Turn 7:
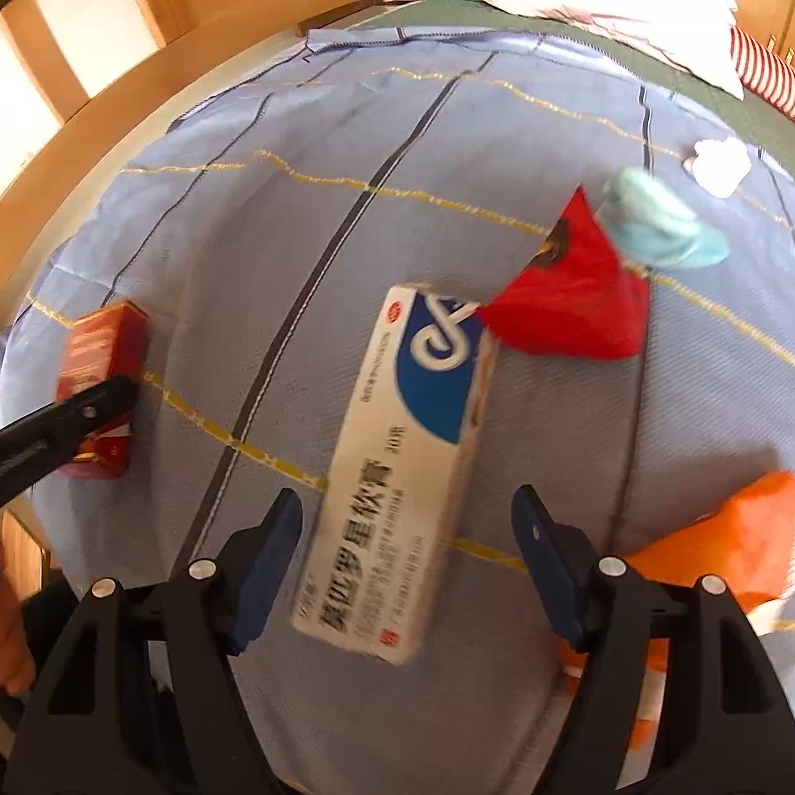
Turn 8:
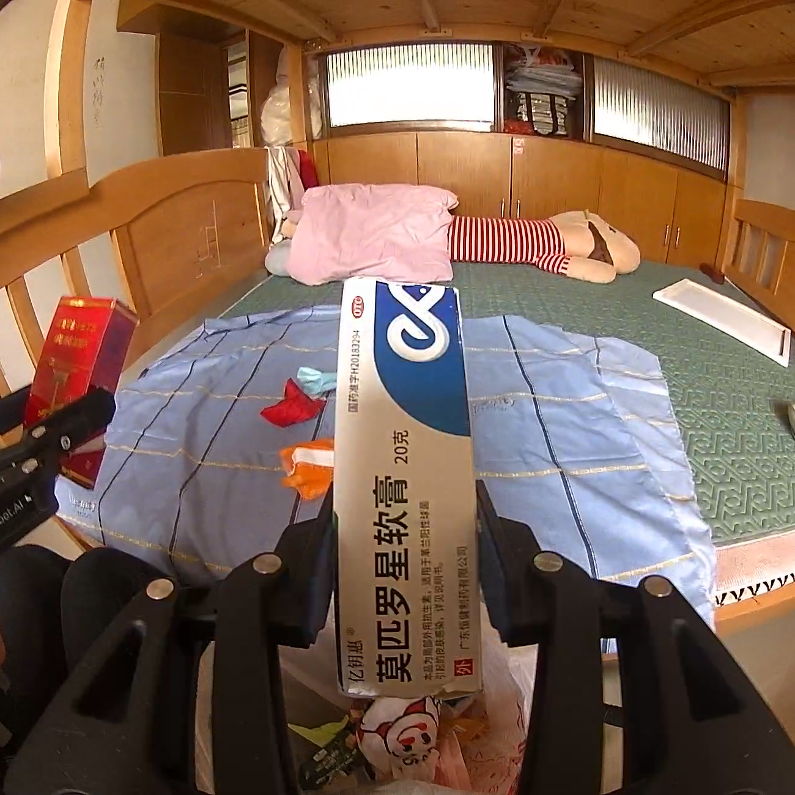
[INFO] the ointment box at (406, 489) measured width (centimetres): 4.3
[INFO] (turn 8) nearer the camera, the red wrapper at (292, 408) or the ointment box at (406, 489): ointment box
